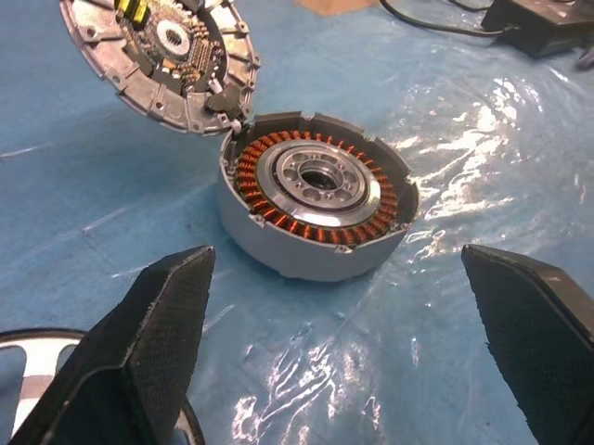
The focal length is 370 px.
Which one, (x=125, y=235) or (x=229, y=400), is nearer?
(x=229, y=400)

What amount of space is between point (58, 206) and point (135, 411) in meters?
0.13

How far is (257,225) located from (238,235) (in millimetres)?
15

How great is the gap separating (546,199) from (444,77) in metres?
0.17

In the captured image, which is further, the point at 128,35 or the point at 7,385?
the point at 128,35

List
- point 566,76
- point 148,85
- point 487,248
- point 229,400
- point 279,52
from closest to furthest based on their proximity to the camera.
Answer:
point 487,248 < point 229,400 < point 148,85 < point 279,52 < point 566,76

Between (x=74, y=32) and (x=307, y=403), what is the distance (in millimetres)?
152

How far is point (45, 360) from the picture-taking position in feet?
0.29

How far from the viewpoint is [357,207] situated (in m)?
0.16

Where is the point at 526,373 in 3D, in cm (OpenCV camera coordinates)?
(4.7, 3.1, 7.4)

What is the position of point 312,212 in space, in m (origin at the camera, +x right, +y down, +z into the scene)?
(0.006, -0.005, 0.151)

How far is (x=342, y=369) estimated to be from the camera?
0.437ft

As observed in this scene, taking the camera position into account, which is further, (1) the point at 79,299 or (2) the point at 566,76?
(2) the point at 566,76

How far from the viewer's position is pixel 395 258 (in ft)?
0.58

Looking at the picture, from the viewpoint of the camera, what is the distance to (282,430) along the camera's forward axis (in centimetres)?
11.5

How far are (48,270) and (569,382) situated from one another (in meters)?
0.16

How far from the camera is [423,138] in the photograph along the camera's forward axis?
0.27m

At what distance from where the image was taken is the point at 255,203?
0.15 meters

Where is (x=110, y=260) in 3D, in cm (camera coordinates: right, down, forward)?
(-7.3, 1.4, 14.2)

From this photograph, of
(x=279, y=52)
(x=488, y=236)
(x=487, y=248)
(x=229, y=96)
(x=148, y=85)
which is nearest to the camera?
(x=487, y=248)

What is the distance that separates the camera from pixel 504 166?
26.5 cm

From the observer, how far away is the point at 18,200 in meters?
0.15

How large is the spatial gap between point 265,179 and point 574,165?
0.27m
